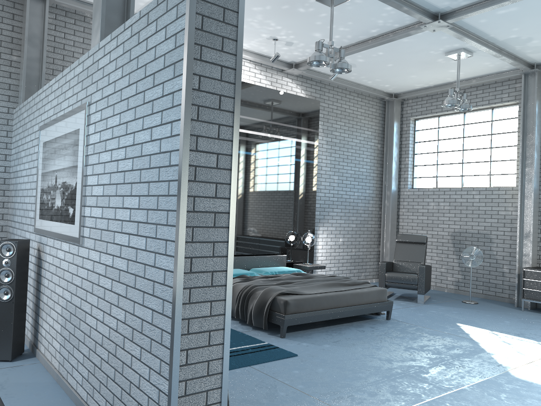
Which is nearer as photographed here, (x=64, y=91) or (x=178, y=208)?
(x=178, y=208)

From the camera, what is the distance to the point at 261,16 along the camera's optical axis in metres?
6.26

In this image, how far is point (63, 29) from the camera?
19.9 ft

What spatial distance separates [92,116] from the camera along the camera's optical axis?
10.7 feet

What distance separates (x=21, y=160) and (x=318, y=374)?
388cm

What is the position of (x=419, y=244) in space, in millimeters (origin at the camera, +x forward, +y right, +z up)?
(8382, 2670, -742)

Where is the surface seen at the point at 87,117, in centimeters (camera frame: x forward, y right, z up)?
(332, -129, 61)

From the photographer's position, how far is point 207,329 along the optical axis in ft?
7.42

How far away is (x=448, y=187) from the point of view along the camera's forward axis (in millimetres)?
9265

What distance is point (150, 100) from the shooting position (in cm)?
250

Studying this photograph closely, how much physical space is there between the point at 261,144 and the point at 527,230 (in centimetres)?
462

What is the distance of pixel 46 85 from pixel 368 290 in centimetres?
443

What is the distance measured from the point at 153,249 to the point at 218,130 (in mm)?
685

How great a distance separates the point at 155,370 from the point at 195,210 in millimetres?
820

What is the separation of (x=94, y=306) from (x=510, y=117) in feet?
26.2

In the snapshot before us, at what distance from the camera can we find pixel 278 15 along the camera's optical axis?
621cm

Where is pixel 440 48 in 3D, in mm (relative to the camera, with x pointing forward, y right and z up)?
(7163, 2597, 2363)

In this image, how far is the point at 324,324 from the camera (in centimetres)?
593

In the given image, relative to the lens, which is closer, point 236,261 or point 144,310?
point 144,310

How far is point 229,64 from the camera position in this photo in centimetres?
232

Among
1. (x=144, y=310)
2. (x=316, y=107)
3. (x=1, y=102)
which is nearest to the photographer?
(x=144, y=310)

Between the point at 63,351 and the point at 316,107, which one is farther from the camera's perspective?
the point at 316,107

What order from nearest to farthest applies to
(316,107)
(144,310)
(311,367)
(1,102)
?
(144,310), (311,367), (1,102), (316,107)
